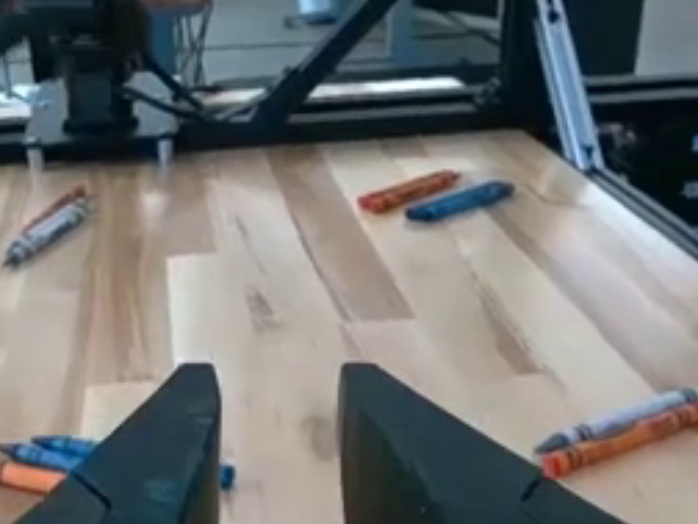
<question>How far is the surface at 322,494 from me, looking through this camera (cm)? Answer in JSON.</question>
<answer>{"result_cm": 36.6}</answer>
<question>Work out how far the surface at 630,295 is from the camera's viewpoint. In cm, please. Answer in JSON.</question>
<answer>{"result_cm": 53.2}</answer>
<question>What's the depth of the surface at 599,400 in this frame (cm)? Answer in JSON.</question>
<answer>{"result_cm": 43.5}</answer>
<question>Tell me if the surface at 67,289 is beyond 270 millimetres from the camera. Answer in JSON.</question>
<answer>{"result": true}</answer>
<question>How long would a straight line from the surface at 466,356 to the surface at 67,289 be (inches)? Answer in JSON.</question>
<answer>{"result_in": 9.2}</answer>
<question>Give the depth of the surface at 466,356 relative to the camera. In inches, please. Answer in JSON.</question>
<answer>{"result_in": 18.4}</answer>
